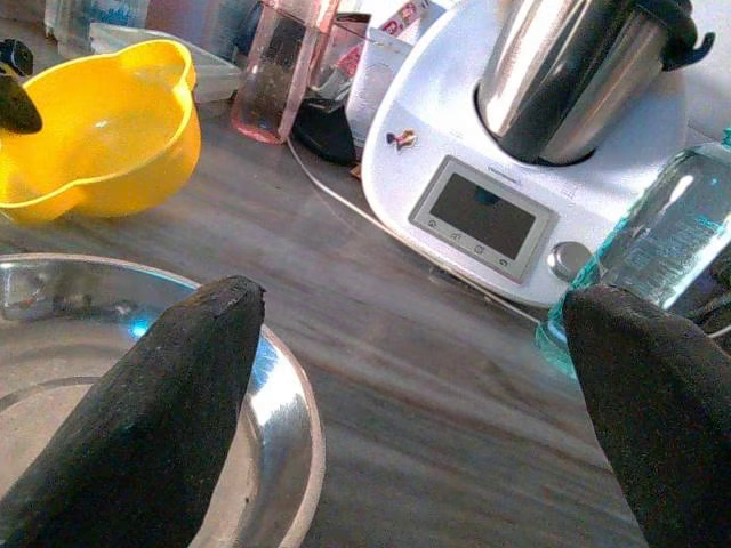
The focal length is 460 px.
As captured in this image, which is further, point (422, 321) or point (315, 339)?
point (422, 321)

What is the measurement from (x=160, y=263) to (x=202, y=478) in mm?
222

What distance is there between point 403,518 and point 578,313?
14.3 cm

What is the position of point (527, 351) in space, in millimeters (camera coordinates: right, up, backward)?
(134, -72, -385)

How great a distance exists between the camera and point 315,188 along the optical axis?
0.493m

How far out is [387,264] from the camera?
1.353 feet

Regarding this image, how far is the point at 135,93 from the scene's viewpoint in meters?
0.290

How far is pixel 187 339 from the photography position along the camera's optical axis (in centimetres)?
6.9

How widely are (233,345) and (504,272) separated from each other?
36.8cm

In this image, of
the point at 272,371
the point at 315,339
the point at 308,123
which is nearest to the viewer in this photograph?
the point at 272,371

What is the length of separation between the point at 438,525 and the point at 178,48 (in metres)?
0.289

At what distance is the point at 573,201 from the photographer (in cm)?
44.8

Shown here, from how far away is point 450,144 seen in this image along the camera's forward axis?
1.504 ft

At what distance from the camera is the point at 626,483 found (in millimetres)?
82

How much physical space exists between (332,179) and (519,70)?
228 mm

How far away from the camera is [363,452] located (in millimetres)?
218

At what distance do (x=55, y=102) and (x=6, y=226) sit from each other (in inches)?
3.24

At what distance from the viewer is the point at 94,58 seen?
27.5 cm

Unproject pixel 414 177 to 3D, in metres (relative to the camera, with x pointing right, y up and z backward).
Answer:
(0.046, 0.084, -0.442)

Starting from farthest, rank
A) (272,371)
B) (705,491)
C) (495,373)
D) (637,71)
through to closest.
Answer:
1. (637,71)
2. (495,373)
3. (272,371)
4. (705,491)

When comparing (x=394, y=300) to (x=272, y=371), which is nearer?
(x=272, y=371)

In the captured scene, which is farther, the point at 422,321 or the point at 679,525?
the point at 422,321

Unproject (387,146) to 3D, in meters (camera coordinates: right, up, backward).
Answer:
(0.021, 0.115, -0.449)
